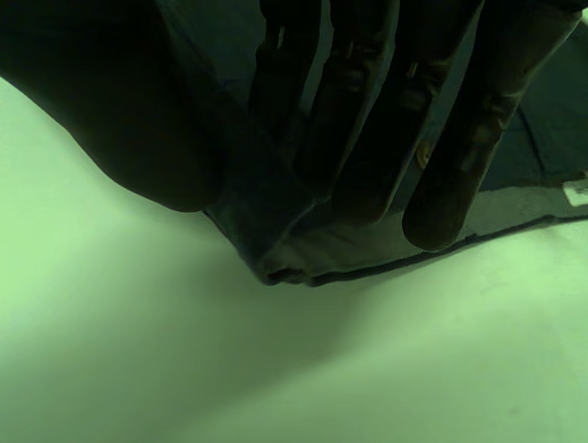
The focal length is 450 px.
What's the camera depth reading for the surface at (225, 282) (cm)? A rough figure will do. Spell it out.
Eighteen centimetres.
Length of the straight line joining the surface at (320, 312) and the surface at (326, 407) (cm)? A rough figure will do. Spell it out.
Four centimetres.
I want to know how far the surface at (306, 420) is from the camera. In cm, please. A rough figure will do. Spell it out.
Seventeen centimetres.
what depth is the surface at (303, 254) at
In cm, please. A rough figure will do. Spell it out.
Twenty centimetres.
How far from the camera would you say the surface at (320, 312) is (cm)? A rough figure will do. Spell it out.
Nineteen centimetres.
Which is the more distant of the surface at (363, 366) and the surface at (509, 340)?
The surface at (509, 340).
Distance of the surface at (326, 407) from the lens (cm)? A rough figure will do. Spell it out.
Seventeen centimetres.
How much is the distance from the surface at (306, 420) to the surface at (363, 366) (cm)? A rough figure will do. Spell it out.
Three centimetres.
